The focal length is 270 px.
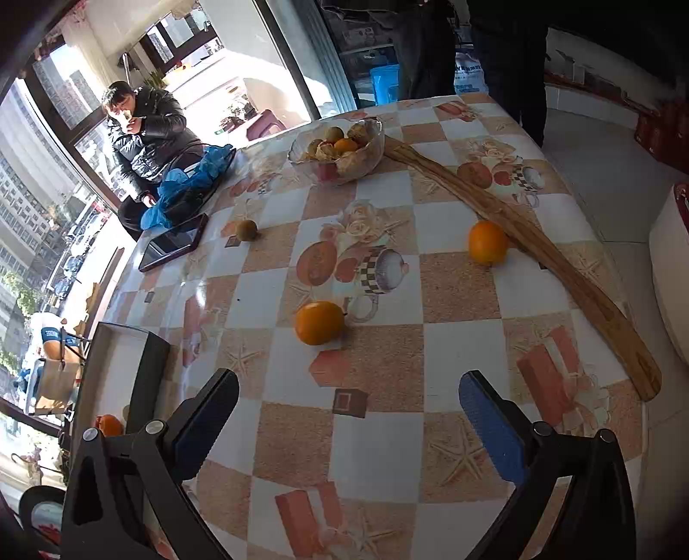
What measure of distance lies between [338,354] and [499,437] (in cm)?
14.5

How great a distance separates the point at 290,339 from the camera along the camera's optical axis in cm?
22.1

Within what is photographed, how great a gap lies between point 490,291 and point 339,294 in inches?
4.98

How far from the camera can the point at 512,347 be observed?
0.164 meters

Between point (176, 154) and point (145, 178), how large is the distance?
9.21 inches

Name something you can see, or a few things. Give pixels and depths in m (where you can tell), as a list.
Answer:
- long wooden stick [538, 254]: 0.179 m
- clear glass fruit bowl [336, 149]
- dark phone [172, 248]: 0.358 m

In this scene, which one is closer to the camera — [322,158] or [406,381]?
[406,381]

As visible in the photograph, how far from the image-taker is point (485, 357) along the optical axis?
168 mm

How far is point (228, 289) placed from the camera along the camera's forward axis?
275mm

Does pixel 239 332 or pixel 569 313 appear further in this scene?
pixel 239 332

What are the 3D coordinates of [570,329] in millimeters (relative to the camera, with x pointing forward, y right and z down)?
(151, 173, 27)

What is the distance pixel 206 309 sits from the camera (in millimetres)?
271

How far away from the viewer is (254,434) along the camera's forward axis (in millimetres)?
186

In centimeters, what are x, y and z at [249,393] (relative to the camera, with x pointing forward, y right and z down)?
(20.5, -8.3, 8.5)

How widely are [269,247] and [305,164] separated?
10.7cm

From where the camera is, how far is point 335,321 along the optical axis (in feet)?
0.639

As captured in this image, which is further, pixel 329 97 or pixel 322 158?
pixel 329 97

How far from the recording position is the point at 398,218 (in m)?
0.254
